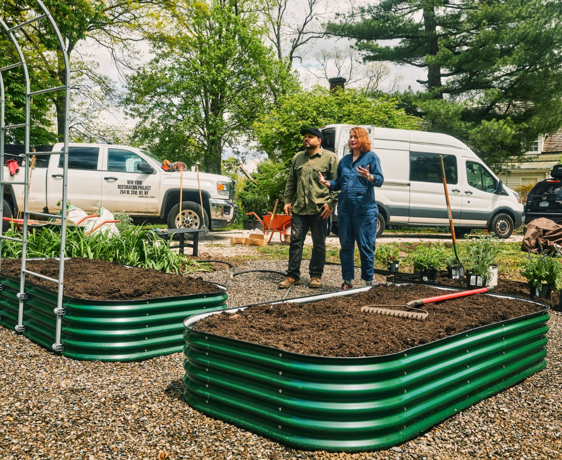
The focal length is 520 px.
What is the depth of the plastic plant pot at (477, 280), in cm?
576.6
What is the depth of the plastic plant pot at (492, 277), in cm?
594.1
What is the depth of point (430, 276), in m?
6.336
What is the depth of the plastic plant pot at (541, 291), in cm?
580.9
